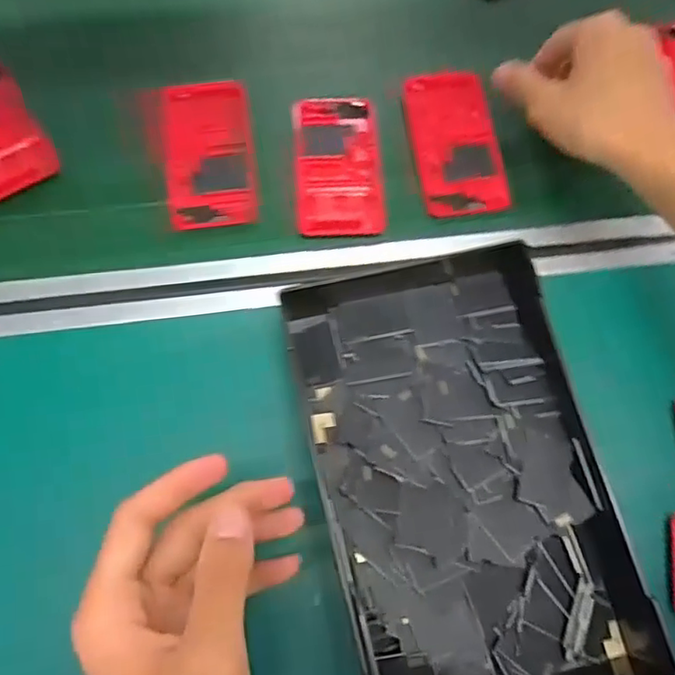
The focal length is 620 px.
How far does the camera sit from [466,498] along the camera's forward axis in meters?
0.356

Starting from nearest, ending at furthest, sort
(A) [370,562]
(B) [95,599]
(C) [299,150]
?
(B) [95,599]
(A) [370,562]
(C) [299,150]

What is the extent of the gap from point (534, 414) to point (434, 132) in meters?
0.232

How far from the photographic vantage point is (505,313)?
0.405 meters

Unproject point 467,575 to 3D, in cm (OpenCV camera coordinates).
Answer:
(7.2, 13.2, 34.3)

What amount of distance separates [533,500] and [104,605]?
0.770 ft

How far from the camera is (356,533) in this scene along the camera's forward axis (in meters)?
0.346

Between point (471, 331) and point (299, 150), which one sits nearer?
point (471, 331)

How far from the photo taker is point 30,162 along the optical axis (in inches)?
17.62

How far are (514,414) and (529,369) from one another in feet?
0.099

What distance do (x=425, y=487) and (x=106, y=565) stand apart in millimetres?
178

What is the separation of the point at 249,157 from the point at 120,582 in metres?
0.310

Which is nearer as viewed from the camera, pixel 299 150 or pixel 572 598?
pixel 572 598

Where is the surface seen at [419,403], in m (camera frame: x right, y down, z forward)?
(0.050, 0.041, 0.377)

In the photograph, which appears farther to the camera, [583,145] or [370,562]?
[583,145]

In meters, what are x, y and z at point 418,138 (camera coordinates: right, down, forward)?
(0.062, -0.153, 0.475)

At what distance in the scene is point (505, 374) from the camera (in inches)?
14.99

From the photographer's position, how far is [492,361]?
0.385 meters

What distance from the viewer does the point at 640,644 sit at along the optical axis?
35.5 cm

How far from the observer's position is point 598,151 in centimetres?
39.2

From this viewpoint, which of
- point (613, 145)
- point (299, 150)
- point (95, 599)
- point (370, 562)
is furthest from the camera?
point (299, 150)

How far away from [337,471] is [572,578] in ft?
0.480

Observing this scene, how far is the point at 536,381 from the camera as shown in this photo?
38.1cm
